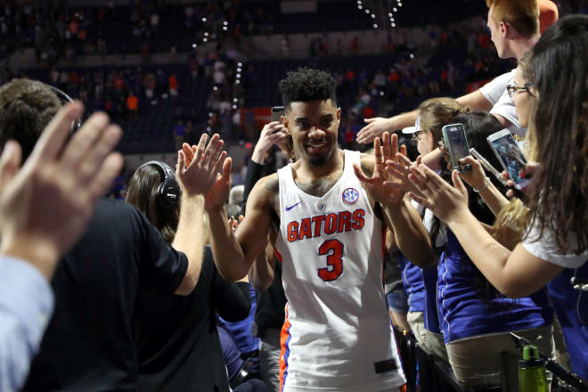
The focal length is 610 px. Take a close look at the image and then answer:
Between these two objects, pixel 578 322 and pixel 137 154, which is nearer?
pixel 578 322

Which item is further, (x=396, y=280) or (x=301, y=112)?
(x=396, y=280)

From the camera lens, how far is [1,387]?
92 centimetres

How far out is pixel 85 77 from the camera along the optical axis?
20922 mm

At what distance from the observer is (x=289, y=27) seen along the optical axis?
2359 centimetres

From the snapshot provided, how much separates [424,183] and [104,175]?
1349 millimetres

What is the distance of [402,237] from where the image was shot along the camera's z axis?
2.62m

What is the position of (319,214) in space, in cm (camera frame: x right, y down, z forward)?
(12, 8, 280)

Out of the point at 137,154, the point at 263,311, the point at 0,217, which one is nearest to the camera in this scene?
the point at 0,217

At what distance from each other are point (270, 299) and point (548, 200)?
2469 millimetres

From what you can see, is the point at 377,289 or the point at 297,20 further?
the point at 297,20

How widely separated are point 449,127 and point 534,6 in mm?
1032

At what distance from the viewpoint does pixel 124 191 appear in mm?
3742

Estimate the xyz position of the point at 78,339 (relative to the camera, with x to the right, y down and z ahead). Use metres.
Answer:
(-0.56, 0.37, 1.58)

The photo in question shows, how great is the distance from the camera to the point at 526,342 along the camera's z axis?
2.39 meters

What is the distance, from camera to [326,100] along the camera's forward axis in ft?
9.77

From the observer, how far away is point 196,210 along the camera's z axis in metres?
2.21

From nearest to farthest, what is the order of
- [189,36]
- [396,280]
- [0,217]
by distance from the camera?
[0,217] < [396,280] < [189,36]

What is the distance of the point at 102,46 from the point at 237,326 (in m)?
19.9

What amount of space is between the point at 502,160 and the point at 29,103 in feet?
5.04

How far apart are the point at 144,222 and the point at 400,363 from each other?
1469mm

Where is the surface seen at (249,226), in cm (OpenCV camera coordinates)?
(-22, 15, 291)

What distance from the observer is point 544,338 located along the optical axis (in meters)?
2.90
